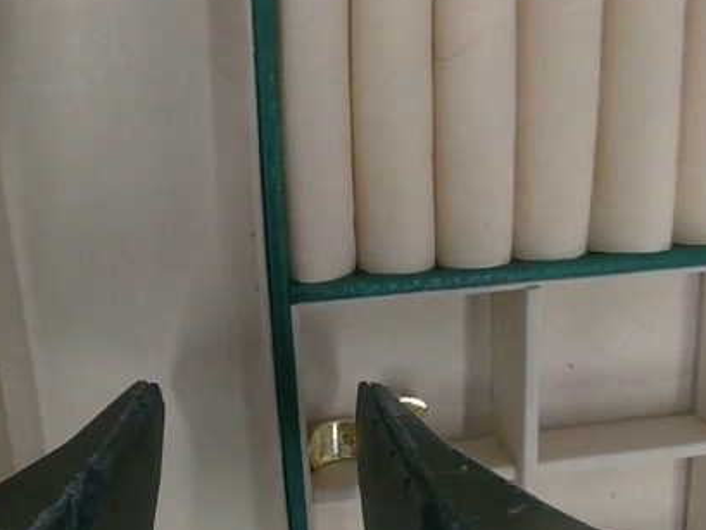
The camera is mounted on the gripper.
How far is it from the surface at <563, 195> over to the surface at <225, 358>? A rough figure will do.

7 cm

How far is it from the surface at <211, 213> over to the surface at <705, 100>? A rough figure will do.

10 cm

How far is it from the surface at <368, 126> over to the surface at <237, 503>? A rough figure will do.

8 cm

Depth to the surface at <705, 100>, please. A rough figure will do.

15 cm

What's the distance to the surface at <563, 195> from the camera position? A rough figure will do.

15 cm

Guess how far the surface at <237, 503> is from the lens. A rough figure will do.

15 cm

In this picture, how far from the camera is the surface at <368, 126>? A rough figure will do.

14 cm

